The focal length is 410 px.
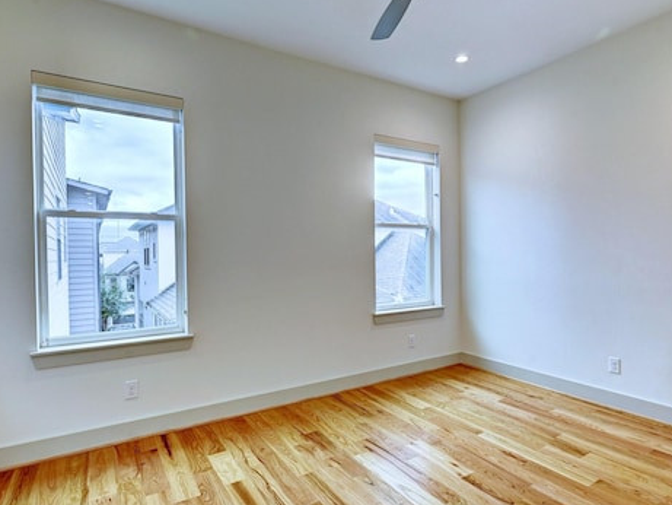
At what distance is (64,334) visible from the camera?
8.74 feet

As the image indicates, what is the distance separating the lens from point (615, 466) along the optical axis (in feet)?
7.09

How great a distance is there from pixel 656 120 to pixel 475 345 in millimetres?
2509

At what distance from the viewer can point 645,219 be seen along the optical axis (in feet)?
9.11

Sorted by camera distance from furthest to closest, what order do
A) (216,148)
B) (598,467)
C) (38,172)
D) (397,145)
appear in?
(397,145)
(216,148)
(38,172)
(598,467)

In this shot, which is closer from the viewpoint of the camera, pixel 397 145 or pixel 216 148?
pixel 216 148

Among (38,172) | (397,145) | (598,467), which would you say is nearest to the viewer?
(598,467)

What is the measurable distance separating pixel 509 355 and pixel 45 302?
3670 mm

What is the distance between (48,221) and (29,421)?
1.18 metres

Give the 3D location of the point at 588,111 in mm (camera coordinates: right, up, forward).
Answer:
(2020, 1121, 3115)

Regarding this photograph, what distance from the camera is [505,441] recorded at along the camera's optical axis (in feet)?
8.25

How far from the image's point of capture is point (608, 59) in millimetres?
2963

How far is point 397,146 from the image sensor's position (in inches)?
153

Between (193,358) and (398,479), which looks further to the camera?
(193,358)

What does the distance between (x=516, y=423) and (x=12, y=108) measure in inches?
147

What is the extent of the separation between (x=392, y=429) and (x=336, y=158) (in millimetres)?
2221

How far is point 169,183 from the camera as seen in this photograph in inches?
117

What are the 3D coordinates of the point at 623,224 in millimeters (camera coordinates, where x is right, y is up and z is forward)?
(2166, 213, 2905)

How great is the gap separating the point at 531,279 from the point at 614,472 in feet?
5.83

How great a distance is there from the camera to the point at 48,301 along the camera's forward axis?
8.54ft

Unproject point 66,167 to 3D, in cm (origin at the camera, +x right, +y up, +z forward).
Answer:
(-166, 53, 269)

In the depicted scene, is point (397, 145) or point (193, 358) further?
point (397, 145)

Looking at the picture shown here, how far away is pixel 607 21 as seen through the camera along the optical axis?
2.74 metres
